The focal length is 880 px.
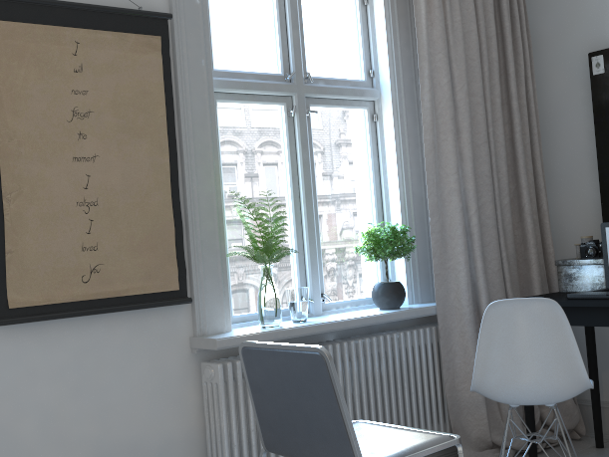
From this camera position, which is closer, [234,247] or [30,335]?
[30,335]

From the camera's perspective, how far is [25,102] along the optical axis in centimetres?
302

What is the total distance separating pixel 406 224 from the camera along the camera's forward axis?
427cm

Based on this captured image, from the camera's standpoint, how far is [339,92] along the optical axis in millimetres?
4147

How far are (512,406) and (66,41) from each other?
2168mm

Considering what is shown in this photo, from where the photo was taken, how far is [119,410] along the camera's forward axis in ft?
10.6

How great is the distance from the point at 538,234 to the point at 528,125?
553 millimetres

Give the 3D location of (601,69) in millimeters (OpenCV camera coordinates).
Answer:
(1440, -775, 4348)

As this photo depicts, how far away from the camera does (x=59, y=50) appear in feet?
10.2

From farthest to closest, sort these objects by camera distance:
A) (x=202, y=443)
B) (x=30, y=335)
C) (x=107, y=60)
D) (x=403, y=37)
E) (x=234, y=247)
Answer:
(x=403, y=37), (x=234, y=247), (x=202, y=443), (x=107, y=60), (x=30, y=335)

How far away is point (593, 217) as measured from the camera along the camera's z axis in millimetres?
4484

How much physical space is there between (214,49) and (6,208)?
1.24 m

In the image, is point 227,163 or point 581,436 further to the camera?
point 581,436

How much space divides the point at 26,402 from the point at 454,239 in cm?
207

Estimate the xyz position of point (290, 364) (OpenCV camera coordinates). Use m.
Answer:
(-0.04, 0.40, 2.57)

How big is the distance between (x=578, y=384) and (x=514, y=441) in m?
0.96

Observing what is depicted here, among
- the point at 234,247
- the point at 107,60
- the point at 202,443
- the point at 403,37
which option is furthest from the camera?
the point at 403,37

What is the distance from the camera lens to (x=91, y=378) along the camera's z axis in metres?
3.17

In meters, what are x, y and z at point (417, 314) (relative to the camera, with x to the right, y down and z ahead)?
(0.51, 0.39, 4.01)

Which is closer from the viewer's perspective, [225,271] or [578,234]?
[225,271]

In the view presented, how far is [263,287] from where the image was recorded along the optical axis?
3.59m

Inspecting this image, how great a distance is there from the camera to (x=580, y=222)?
4.54 metres

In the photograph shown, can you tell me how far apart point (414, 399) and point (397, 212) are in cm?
89
